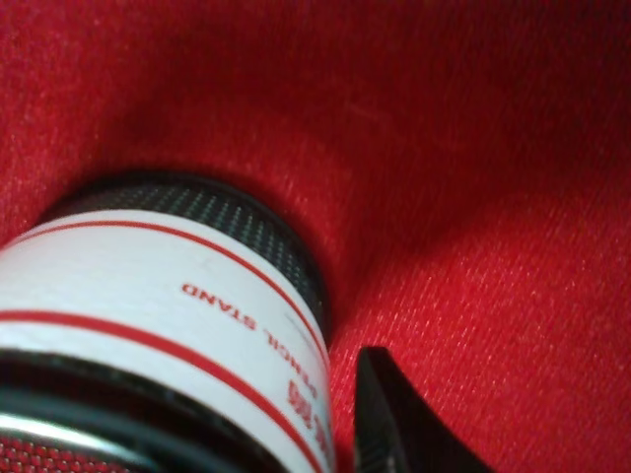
Looking through the camera, the point at 239,67 is about 13.3 cm away.
Between the point at 599,378 and the point at 549,83, the lens is nearest to the point at 549,83.
From the viewpoint of this photo, the point at 597,70 is 13.4 cm away.
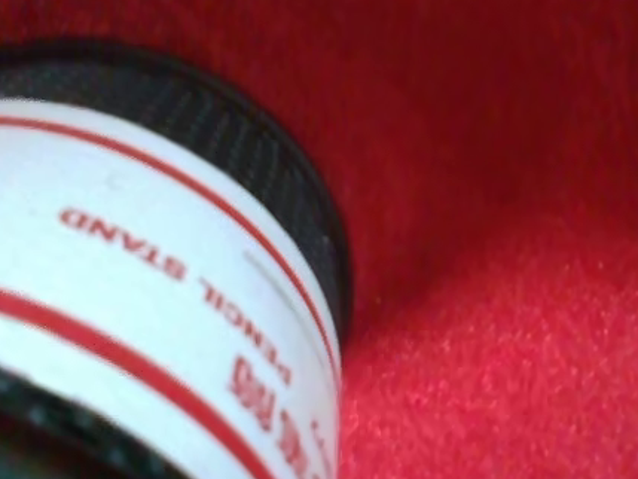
Looking through the camera, the point at 272,142 is about 13.5 cm away.
Between the point at 534,460 and the point at 269,101, the lens is nearest to the point at 269,101.
From the viewpoint of this photo, the point at 476,164 is 14.8 cm away.
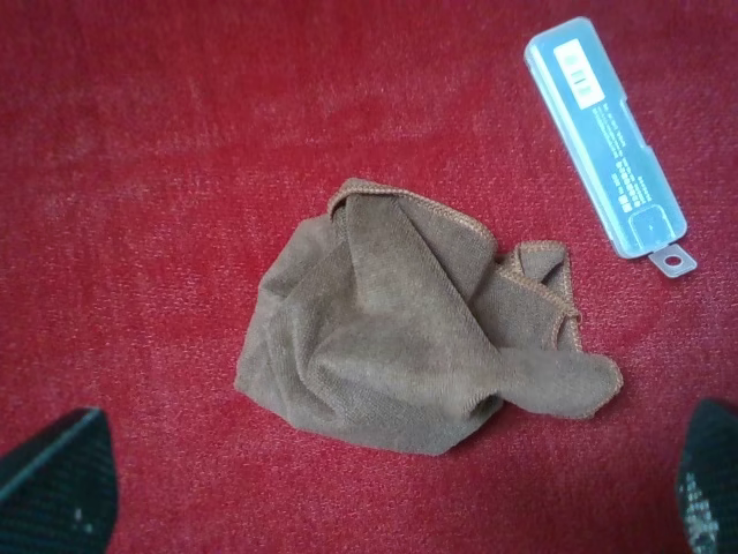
Looking through the camera, the point at 729,164 is about 38.6 cm away.
Between the brown cloth seen at 404,335 and the point at 324,39, the lens is nearest to the brown cloth seen at 404,335.
From the viewpoint of this photo, the point at 531,368 is 27.6 cm away.
